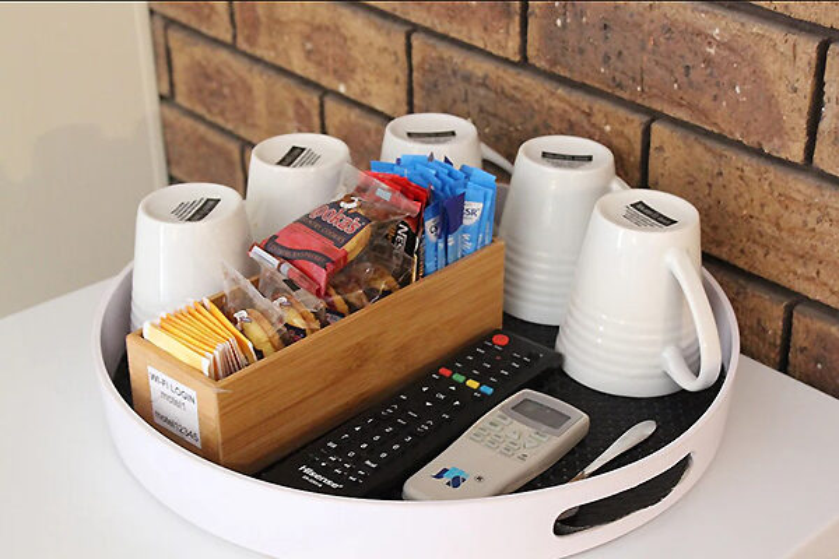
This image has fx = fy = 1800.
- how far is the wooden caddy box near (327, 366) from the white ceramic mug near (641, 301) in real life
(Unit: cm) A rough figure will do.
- 17 centimetres
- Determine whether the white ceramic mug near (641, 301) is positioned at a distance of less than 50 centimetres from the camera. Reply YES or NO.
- NO
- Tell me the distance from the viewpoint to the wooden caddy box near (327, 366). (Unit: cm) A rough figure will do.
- 94 centimetres
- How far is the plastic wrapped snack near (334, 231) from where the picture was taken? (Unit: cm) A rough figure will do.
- 96 centimetres
